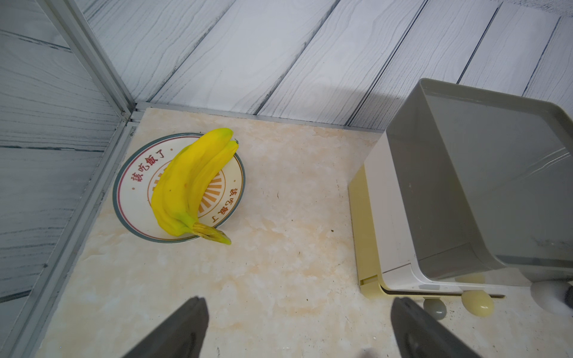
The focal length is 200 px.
Teleop check — nudging the hand 60 cm forward, would it still be short of the plate located at (x=142, y=170)? Write 1 for yes and 0 for no.
Answer:
0
Please report the left/right offset of the plate located at (x=142, y=170) from the gripper.
Answer:
Something like 25.7 cm to the left.
